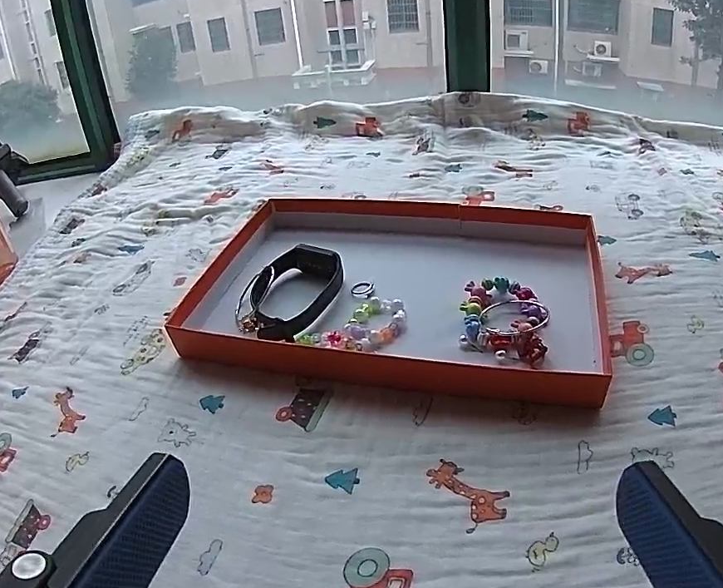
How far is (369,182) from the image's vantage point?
549 millimetres

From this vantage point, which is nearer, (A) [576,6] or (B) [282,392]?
(B) [282,392]

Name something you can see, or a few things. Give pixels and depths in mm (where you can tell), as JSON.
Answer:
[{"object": "orange tray", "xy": [391, 367], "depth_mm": 304}, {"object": "black band", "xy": [292, 292]}, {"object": "small ring", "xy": [366, 289]}]

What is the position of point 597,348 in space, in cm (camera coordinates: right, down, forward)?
(15.7, 3.6, 31.4)

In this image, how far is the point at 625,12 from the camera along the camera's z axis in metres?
0.527

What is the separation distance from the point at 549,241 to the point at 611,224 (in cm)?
7.5

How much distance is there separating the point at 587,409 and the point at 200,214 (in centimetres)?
44.2

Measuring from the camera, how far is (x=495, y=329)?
1.071 ft

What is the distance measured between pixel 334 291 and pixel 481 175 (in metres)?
0.243

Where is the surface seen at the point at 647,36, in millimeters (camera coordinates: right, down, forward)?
(371, -347, 537)

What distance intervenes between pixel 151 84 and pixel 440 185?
1.721ft

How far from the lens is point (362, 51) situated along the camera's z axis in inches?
25.47

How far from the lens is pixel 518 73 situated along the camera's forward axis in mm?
614

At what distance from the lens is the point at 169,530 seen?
0.296 feet

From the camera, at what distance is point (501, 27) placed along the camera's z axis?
1.907 feet

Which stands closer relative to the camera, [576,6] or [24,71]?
[576,6]

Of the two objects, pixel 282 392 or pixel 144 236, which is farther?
pixel 144 236

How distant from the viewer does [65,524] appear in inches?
9.99
